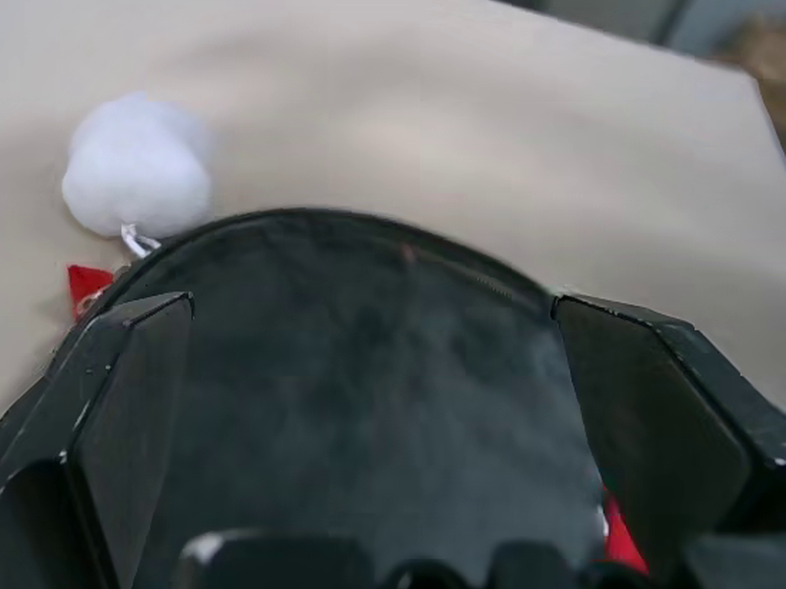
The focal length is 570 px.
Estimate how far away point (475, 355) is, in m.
0.199
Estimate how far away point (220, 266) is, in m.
0.195
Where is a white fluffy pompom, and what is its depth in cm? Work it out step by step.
Pixel: (136, 172)
Endpoints: (69, 162), (204, 166)
Apparent size = sqrt((204 - 69)^2 + (166 - 162)^2) = 135 px
True size ≈ 4.8 cm
Depth = focal length * true size / apparent size = 570 * 4.8 / 135 = 20.3 cm
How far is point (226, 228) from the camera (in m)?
0.202
